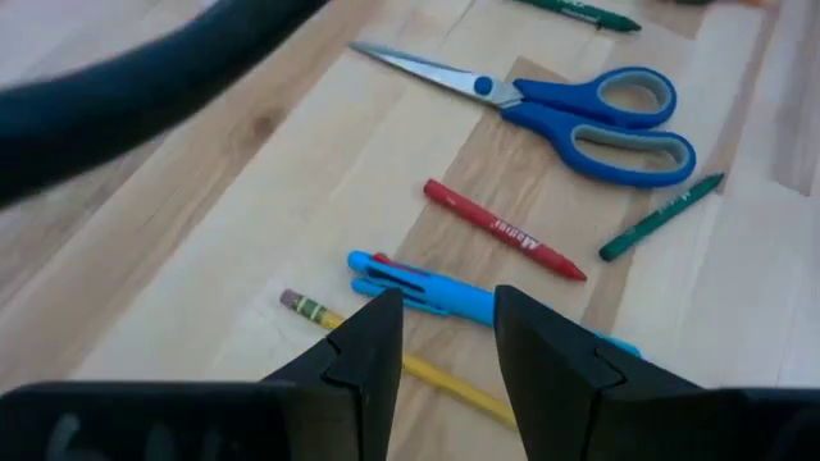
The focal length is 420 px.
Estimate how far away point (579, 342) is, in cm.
7.3
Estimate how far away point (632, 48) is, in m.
0.254
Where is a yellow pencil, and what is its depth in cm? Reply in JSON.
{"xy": [300, 302], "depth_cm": 18.4}
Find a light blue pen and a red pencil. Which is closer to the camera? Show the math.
Light blue pen: at (440, 295), depth ~ 18.1 cm
Red pencil: at (442, 196), depth ~ 20.3 cm
Depths: 18.1 < 20.3
Answer: light blue pen
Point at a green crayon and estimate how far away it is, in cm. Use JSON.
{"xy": [687, 199], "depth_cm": 21.1}
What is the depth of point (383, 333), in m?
0.077
